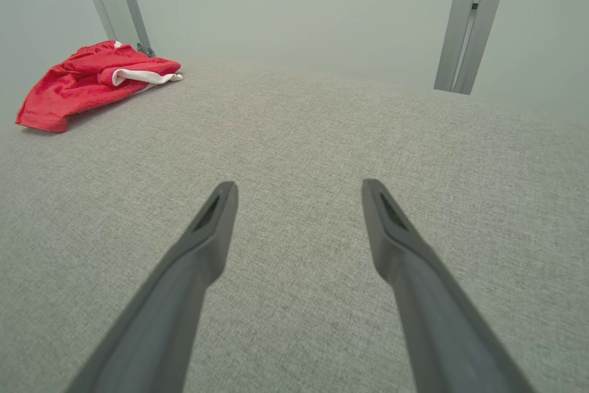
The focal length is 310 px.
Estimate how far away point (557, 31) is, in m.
0.516
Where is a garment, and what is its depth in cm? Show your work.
Pixel: (85, 83)
Edges: (16, 119), (143, 53)
Size in the image = √((143 − 16)² + (119 − 53)²) = 143 px
Real size ≈ 19.8 cm
Distance = focal length × real size / size in the image = 310 × 19.8 / 143 = 42.9 cm
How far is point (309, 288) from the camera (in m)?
0.184
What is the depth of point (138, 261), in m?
0.214
